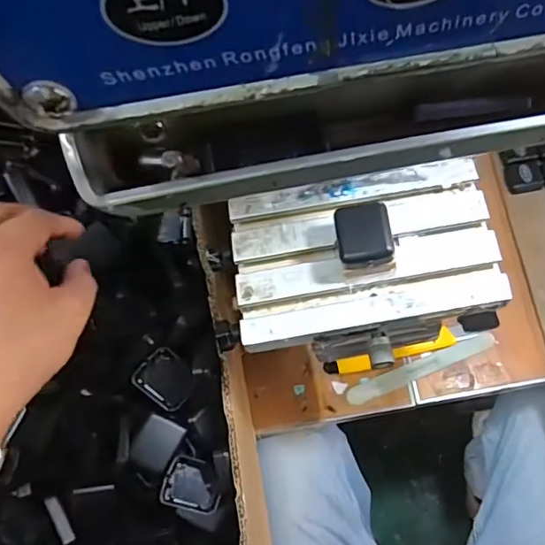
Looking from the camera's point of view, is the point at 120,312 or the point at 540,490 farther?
the point at 540,490

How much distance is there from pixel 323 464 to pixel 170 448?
0.701ft

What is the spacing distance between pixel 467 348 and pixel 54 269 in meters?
0.40

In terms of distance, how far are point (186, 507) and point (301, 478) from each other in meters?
0.17

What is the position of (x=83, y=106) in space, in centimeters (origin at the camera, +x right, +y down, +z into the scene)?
(-4.1, -3.7, 13.3)

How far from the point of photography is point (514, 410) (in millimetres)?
622

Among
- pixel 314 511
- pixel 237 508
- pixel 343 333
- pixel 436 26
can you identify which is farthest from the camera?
pixel 314 511

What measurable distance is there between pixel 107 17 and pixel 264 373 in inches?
19.37

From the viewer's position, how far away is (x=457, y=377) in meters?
0.53

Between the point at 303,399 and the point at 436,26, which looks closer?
the point at 436,26

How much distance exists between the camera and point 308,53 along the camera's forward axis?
0.12 metres

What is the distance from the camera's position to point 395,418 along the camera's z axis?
3.772 ft

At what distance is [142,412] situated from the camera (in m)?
0.44

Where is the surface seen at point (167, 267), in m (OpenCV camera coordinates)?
(-0.086, -0.001, 0.473)

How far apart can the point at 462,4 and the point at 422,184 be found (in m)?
0.28

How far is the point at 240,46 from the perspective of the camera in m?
0.12

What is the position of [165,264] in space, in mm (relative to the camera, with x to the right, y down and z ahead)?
(-88, -4, 475)

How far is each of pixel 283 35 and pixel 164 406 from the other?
0.37m

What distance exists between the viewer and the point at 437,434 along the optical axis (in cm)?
112.8

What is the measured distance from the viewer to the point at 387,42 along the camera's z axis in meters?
0.12

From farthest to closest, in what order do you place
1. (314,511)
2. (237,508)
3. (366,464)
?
(366,464)
(314,511)
(237,508)

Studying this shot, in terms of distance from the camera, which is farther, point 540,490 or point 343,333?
point 540,490

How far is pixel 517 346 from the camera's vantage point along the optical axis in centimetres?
53.2
